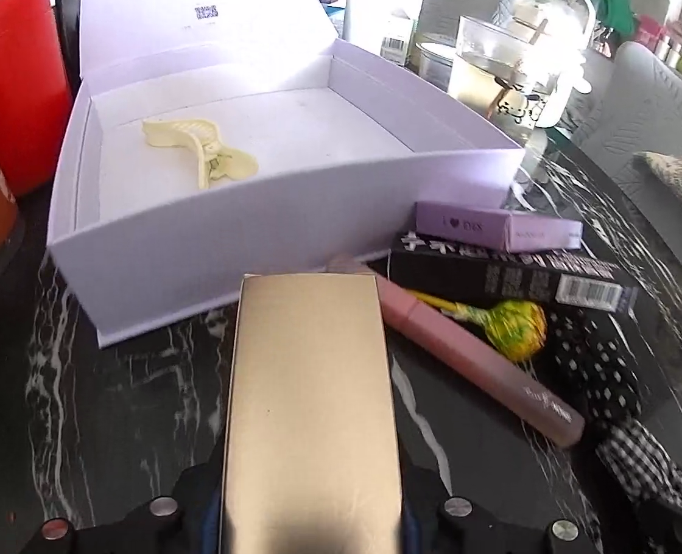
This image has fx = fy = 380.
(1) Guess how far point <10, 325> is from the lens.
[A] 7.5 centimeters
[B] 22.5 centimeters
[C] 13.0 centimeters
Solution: [C] 13.0 centimeters
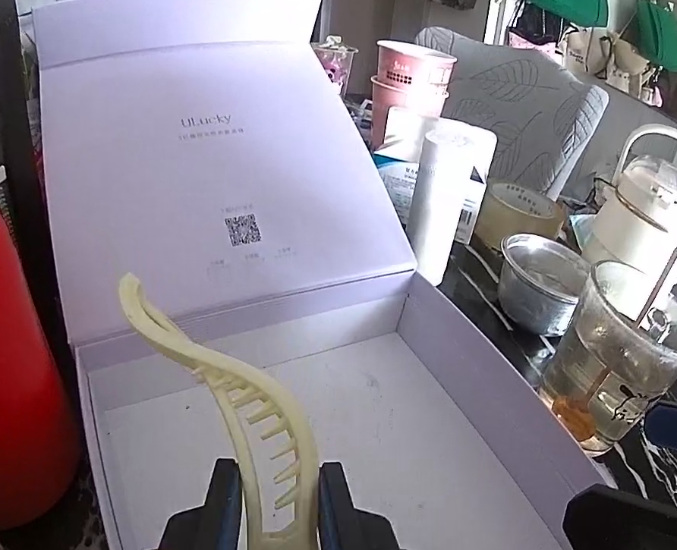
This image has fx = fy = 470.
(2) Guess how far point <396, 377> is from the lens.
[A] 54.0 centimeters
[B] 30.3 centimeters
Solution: [B] 30.3 centimeters
